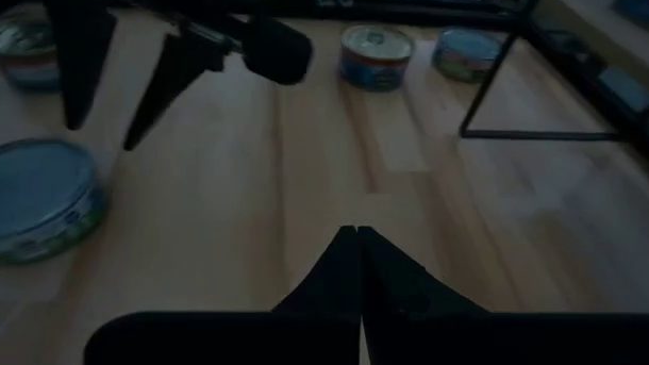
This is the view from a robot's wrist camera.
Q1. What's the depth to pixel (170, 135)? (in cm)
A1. 31 cm.

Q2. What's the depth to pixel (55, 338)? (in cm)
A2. 19 cm.

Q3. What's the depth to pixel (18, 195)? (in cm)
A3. 22 cm.

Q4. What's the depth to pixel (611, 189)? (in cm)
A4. 32 cm.

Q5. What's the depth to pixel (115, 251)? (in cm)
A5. 23 cm.

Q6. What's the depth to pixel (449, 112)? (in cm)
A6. 38 cm.

